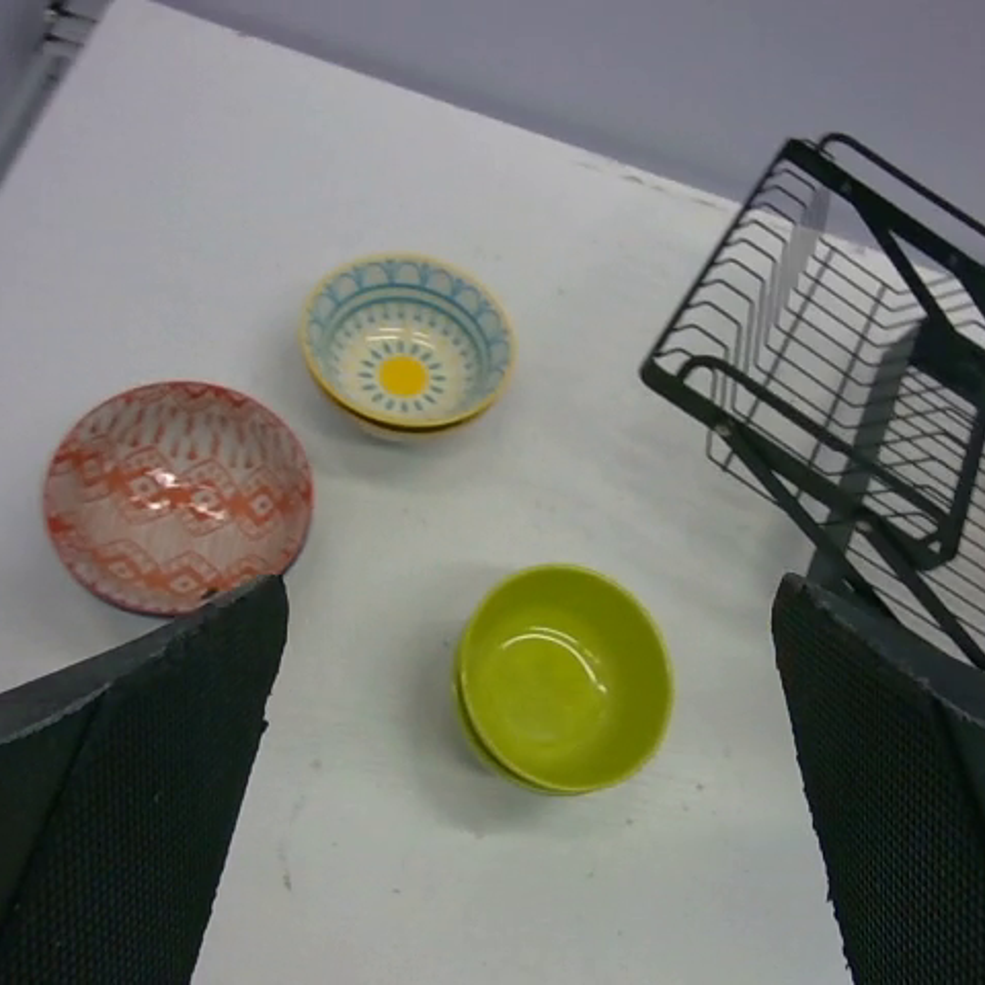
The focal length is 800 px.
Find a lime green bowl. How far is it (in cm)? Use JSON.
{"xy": [563, 667], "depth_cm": 44.8}
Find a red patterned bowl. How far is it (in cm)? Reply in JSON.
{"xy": [179, 497], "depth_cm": 42.2}
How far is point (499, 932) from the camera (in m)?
0.408
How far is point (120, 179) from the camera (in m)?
0.532
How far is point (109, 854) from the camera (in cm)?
8.9
